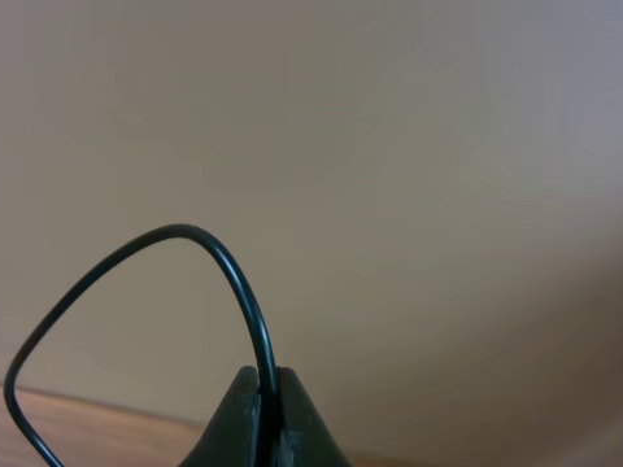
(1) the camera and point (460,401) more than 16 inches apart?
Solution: Yes
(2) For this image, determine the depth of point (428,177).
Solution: 380 millimetres
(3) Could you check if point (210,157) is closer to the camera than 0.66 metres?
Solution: Yes
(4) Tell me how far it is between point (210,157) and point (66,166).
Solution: 120 millimetres
